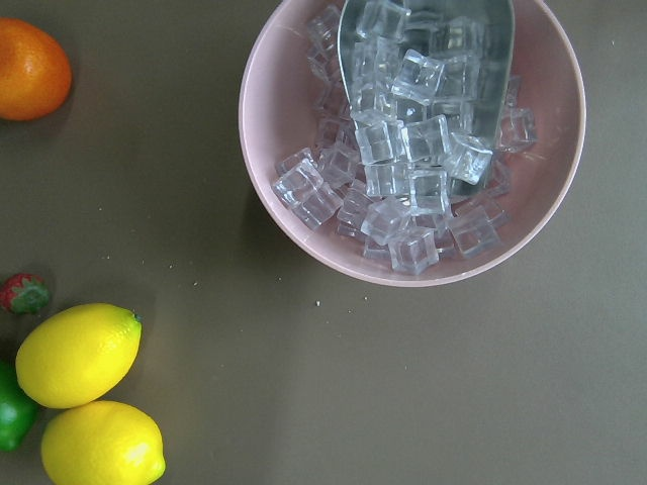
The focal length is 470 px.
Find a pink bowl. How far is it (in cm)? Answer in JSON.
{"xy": [277, 120], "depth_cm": 31.5}
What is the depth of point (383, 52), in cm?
28.1
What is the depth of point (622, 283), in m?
0.36
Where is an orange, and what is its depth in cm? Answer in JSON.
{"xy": [34, 63], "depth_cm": 33.4}
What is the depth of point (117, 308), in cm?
34.5
